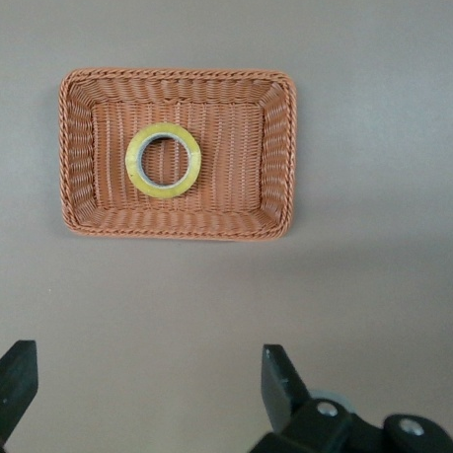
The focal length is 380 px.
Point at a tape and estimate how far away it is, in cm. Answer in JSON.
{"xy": [148, 134], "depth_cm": 57.4}
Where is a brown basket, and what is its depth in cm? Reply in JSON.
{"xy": [238, 113], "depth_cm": 60.7}
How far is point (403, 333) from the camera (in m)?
0.639
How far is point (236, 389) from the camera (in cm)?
66.2
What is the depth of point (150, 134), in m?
0.574
